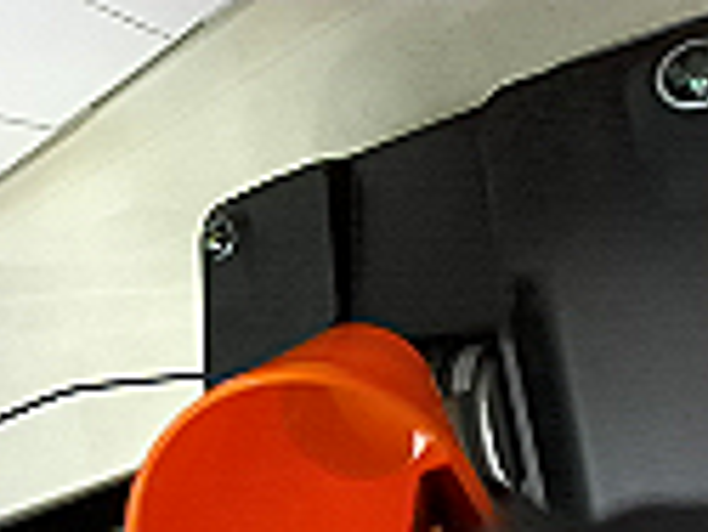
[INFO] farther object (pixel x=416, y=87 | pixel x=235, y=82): pixel x=235, y=82
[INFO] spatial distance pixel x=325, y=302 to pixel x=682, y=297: 34.0 cm
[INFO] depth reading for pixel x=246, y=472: 16.2 cm
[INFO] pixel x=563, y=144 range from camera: 43.1 cm
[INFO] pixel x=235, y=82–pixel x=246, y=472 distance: 101.0 cm
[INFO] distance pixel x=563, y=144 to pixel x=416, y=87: 44.3 cm
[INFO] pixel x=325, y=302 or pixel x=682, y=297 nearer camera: pixel x=682, y=297
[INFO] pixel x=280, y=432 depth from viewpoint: 17.4 cm
